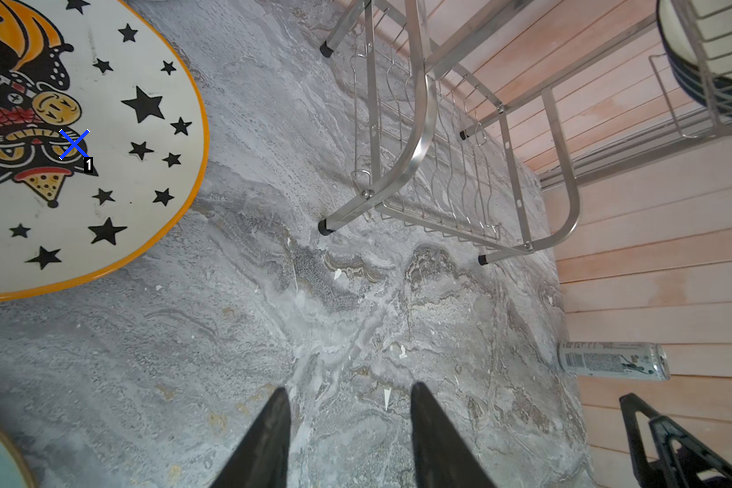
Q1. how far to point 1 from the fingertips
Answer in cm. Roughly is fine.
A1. 24 centimeters

